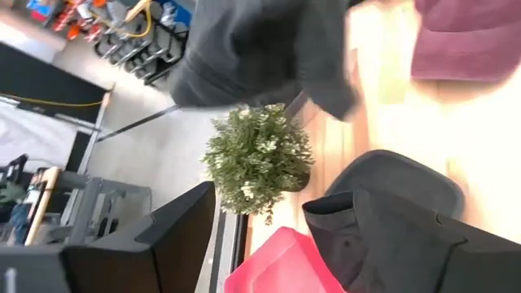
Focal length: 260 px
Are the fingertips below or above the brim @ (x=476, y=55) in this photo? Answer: below
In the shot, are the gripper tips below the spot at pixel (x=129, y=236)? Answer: no
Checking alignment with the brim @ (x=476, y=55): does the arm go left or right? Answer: right
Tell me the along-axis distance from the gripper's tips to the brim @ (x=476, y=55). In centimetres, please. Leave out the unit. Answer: 30.0
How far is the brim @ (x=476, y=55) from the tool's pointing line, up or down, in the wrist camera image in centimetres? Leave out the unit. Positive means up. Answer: 5.4
